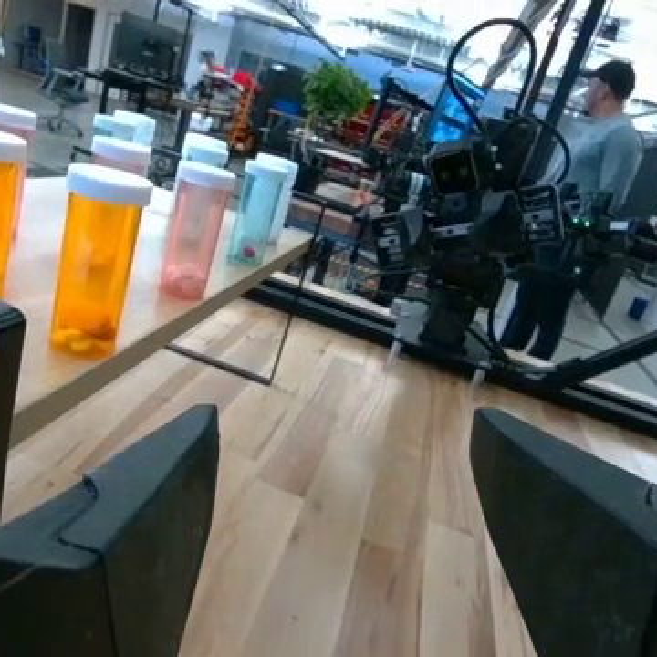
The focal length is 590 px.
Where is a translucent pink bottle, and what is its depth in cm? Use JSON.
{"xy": [203, 185], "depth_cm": 25.8}
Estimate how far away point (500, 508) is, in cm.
9.4
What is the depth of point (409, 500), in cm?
44.6
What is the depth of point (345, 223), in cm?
175.3
